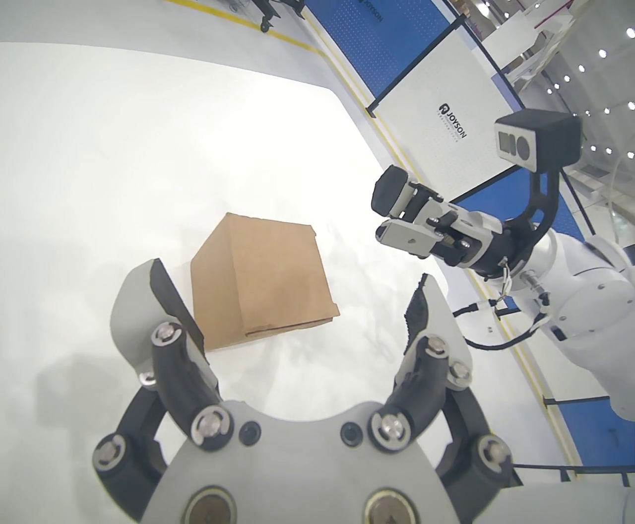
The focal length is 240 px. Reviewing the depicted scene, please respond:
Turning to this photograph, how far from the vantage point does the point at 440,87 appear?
87.08 inches

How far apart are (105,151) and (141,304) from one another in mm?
197

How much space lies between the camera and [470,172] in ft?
7.797

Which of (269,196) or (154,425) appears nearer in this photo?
(154,425)

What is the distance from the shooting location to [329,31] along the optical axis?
2.536 meters

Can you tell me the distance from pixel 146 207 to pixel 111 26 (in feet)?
4.879

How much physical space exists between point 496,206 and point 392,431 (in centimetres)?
310.4

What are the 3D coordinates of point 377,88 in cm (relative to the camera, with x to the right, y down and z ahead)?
(81.7, -196.3, 254.4)

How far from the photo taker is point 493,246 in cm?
21.4

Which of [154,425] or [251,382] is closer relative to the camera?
[154,425]

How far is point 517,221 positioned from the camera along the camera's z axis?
0.726ft

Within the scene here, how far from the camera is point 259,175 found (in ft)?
1.013

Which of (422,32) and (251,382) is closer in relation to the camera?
(251,382)

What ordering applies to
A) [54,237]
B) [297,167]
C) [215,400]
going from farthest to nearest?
[297,167] > [54,237] > [215,400]

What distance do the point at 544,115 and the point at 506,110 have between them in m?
2.805

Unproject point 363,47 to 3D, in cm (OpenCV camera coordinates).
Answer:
(64.6, -235.3, 243.5)

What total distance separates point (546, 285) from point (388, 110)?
303.2 centimetres

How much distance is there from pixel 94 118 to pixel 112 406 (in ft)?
0.782

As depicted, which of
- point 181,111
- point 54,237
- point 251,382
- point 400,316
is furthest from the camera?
point 400,316

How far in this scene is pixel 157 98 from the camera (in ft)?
0.813

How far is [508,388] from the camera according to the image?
220.5 centimetres

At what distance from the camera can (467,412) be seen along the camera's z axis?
0.070 m

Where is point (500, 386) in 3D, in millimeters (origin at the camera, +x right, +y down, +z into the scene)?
(1847, 1128, 2109)
